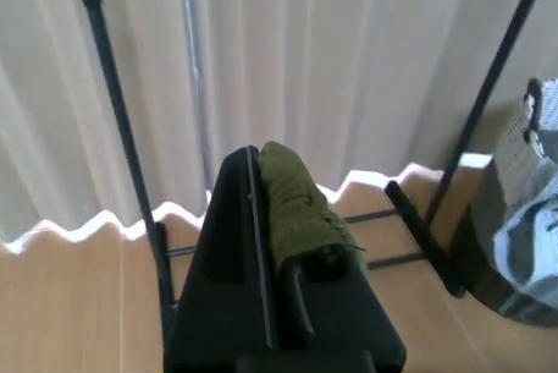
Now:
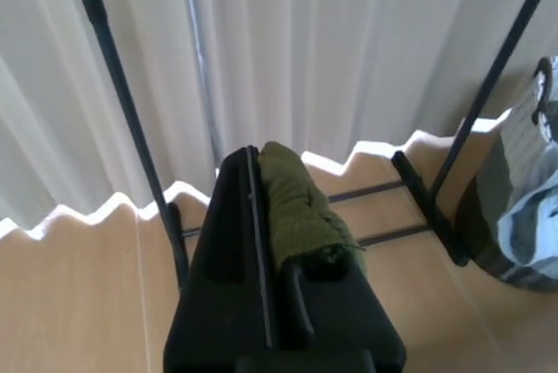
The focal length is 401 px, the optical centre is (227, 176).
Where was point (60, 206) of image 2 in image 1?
[44, 221]
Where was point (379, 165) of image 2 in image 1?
[372, 195]
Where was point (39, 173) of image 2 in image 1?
[26, 182]
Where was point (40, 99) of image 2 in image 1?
[33, 102]
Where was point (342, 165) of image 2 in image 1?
[335, 193]
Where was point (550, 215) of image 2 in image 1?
[547, 229]
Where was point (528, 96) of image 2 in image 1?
[519, 118]
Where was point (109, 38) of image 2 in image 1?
[101, 24]
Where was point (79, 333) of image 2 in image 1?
[51, 353]
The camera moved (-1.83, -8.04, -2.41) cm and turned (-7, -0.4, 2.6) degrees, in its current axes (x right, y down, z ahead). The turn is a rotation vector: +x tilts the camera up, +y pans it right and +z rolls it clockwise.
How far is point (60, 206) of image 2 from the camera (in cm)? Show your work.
Match in image 1: (44, 221)
Lens distortion: small
Corrected for the turn = (44, 221) rotated by (7, 0.4, -2.6) degrees = (50, 180)
Disparity in y = 180 - 206 = -26 px
Pixels from centre = 180 - 176 = 4 px
Depth = (focal length * move down - pixels from centre * move ahead) / disparity = (401 * (-8.04) - 4 * (-2.41)) / (-26) = (-3224.04 - (-9.64)) / (-26) = -3214.4 / (-26) = 123.6 cm
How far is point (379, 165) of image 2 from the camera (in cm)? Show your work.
Match in image 1: (372, 195)
Lens distortion: small
Corrected for the turn = (372, 195) rotated by (7, 0.4, -2.6) degrees = (375, 139)
Disparity in y = 139 - 165 = -26 px
Pixels from centre = 139 - 176 = -37 px
Depth = (focal length * move down - pixels from centre * move ahead) / disparity = (401 * (-8.04) - (-37) * (-2.41)) / (-26) = (-3224.04 - 89.17) / (-26) = -3313.21 / (-26) = 127.4 cm
